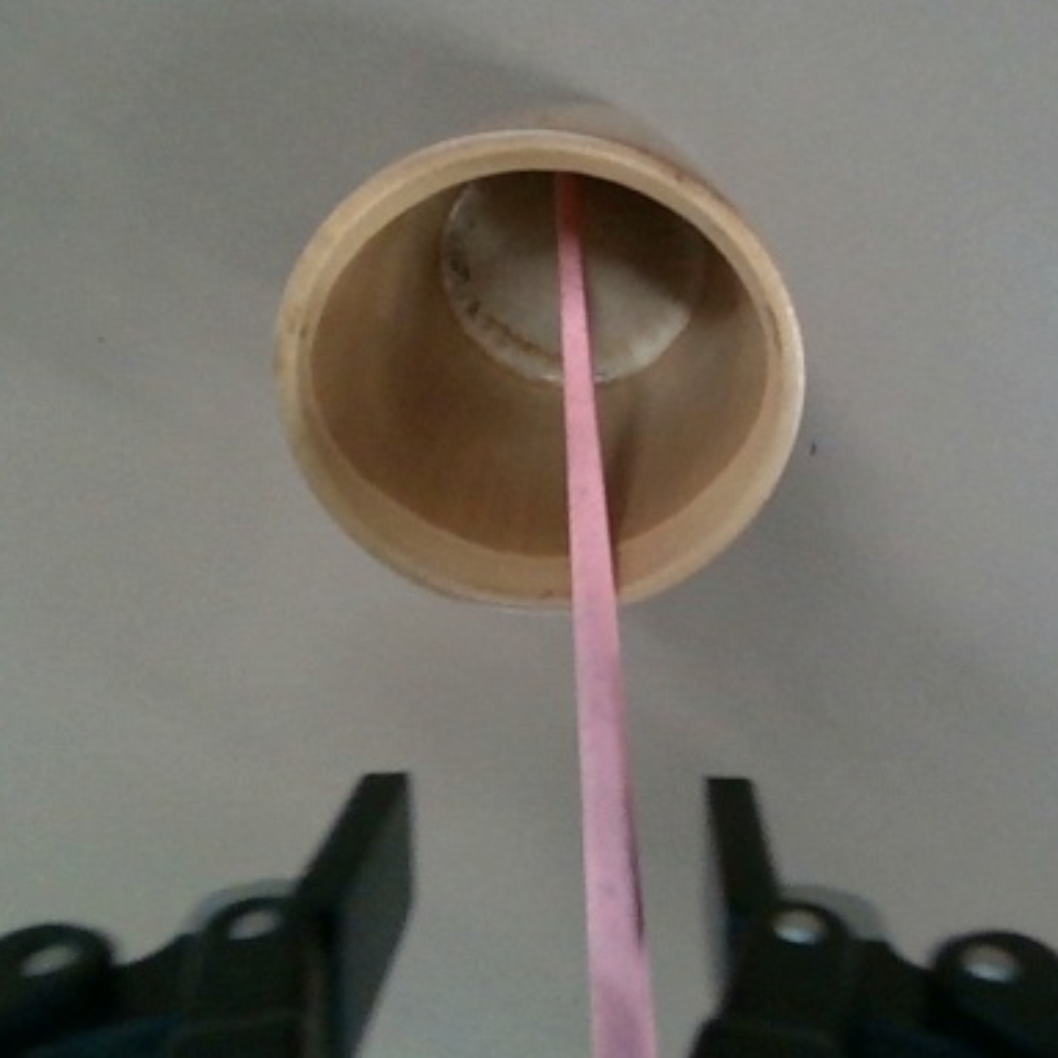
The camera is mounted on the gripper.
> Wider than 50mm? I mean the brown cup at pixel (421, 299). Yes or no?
yes
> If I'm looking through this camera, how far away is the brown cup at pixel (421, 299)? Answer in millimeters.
approximately 247mm
